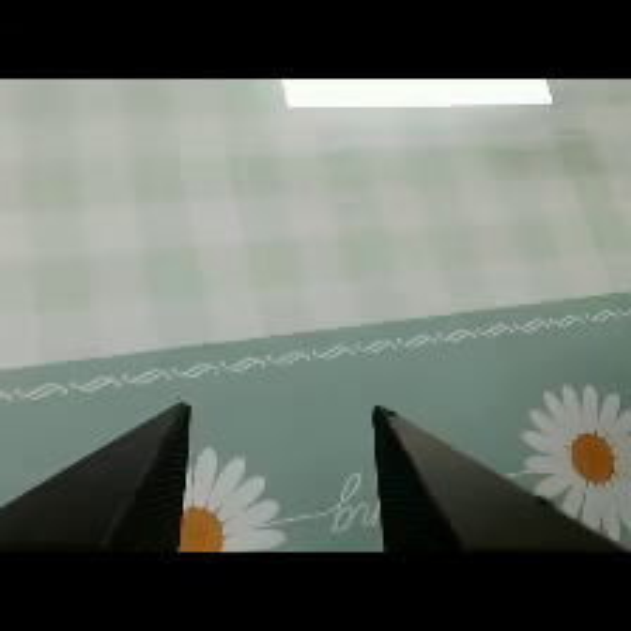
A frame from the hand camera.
Q: What distance is the spot at 359,514 from the camera at (centimeters)? Tell me briefly.
A: Maybe 46.6 cm.
Q: Give me the depth of the spot at 463,387. Report lengths in centimeters. Answer in a sentence.
A: It's 51.9 cm away.
Q: Which sits further from the lens, the spot at 29,378 or the spot at 184,145? Answer in a sentence.
A: The spot at 184,145 is more distant.
Q: distance camera the spot at 145,401
Report lengths in centimeters. Tell me briefly.
A: Maybe 46.0 cm.
Q: Tell me how far into the scene the spot at 102,232 sits, measured from the camera. Report lengths in centimeters. Answer in a sentence.
A: That's 49.5 cm.
Q: Quick check: how far is the spot at 102,232 from the spot at 359,514 (centimeters)? Tell me briefly.
A: Looks like 27.3 cm.
Q: How far is the spot at 38,147 from where the picture was taken (centimeters)? Tell me briefly.
A: Close to 50.6 cm.
